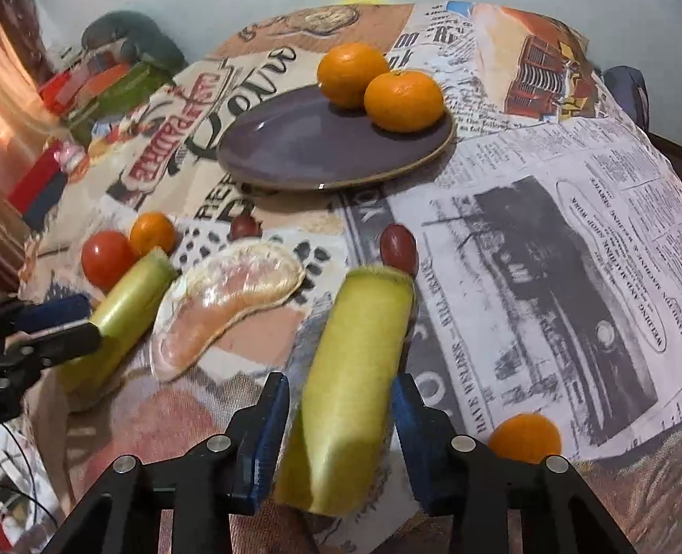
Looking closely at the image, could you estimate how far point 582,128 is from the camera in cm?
21.3

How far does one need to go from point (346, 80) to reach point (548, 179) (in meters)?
0.18

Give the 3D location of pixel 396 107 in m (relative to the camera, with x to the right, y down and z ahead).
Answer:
(0.042, -0.129, 0.217)

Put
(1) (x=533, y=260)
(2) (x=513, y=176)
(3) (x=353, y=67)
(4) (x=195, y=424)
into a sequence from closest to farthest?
(4) (x=195, y=424)
(1) (x=533, y=260)
(2) (x=513, y=176)
(3) (x=353, y=67)

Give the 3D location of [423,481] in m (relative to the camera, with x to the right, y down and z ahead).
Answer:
(0.021, 0.051, 0.067)

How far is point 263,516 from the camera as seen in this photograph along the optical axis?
0.10 meters

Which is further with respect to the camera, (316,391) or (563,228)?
(563,228)

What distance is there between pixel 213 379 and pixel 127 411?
0.07 m

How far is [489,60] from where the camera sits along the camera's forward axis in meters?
0.29

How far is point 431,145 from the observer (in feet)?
0.69

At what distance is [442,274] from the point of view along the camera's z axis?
16.9 centimetres

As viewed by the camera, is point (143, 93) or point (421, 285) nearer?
point (421, 285)

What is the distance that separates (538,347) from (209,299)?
0.18 m

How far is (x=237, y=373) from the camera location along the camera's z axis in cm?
15.3

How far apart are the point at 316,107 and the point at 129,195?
8.58 inches

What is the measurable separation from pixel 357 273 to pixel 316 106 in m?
0.22

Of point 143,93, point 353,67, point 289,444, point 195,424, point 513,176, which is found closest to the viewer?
point 289,444

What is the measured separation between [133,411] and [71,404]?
5.1 centimetres

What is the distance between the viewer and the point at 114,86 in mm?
987

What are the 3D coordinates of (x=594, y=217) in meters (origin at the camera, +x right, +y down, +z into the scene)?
(0.172, -0.045, 0.166)

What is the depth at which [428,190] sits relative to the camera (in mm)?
203

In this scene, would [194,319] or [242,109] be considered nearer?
[194,319]

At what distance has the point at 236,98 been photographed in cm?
34.3
